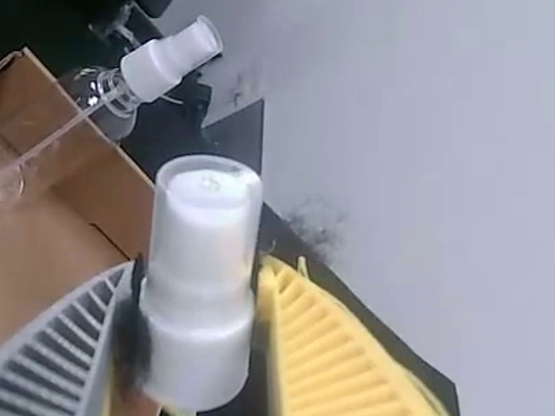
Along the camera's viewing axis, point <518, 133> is 0.915 m out.
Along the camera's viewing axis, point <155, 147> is 0.468 m out.
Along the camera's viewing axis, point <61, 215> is 0.359 m out.
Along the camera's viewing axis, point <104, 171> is 0.345 m out.
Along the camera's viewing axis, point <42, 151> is 0.300 m out.
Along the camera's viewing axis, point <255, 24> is 1.462 m out.
